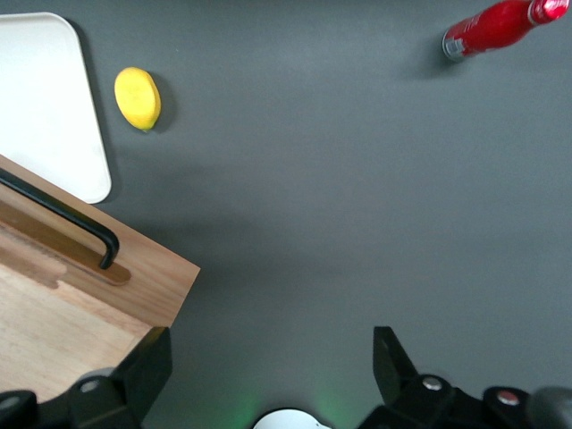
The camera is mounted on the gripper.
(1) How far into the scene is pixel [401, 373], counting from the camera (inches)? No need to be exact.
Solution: Its depth is about 4 inches.
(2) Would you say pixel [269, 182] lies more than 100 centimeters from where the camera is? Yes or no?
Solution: no
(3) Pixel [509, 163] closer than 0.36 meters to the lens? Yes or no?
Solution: no
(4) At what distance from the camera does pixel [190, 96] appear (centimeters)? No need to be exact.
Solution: Somewhere near 52 centimeters.
